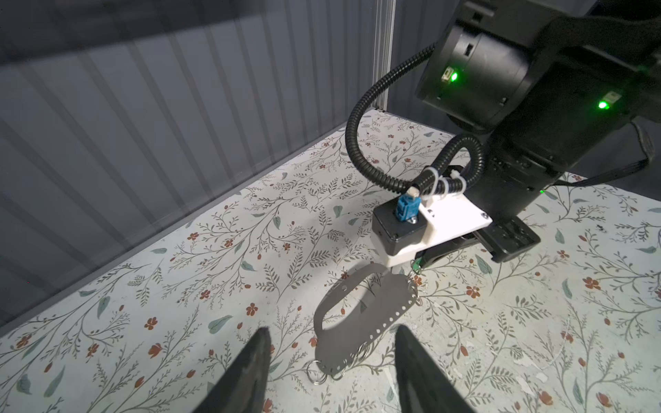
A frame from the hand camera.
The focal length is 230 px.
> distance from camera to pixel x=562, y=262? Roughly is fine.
About 35 centimeters.
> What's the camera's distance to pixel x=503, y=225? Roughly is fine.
I'd estimate 20 centimeters.
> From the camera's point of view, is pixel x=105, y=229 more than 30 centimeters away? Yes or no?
yes
